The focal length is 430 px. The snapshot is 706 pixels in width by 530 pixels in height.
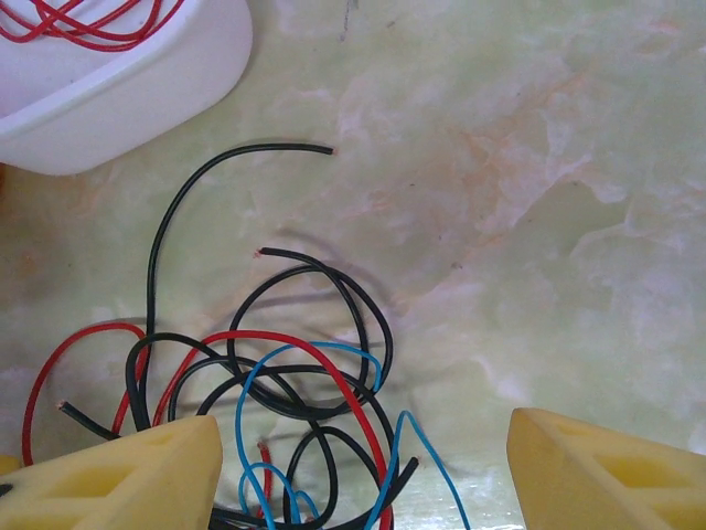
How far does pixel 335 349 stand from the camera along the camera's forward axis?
0.642ft

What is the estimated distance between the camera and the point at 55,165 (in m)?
0.202

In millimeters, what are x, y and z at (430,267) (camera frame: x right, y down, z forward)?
(33, 1, 192)

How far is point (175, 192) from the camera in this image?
21.8 cm

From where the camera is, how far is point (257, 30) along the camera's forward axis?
22.0cm

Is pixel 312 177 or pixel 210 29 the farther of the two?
pixel 312 177

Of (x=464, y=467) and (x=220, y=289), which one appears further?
(x=220, y=289)

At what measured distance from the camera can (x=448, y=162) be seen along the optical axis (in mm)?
196

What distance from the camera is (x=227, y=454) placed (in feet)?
0.652

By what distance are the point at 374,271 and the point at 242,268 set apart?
0.064 m

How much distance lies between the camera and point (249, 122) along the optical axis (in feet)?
0.706

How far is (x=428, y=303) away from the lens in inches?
7.51

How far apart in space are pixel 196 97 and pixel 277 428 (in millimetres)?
157

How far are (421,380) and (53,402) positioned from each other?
0.613ft

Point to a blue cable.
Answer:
(341, 347)

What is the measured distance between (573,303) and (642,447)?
0.119m

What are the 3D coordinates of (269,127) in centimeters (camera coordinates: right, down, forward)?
(-4.3, -6.9, 21.3)

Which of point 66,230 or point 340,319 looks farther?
point 66,230
